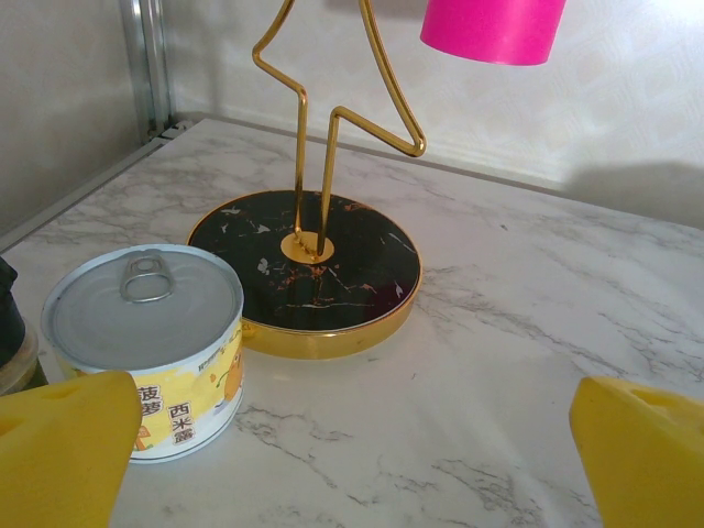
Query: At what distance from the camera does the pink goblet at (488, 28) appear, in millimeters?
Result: The depth is 246 millimeters.
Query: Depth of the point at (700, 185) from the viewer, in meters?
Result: I'd say 0.439 meters.
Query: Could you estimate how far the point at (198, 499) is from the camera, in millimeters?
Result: Around 175 millimeters.
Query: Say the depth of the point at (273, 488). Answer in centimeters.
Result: It's roughly 18.3 centimeters from the lens.
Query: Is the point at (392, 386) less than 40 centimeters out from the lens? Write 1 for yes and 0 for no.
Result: 1
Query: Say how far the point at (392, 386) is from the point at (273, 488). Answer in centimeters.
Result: roughly 8.1 centimeters
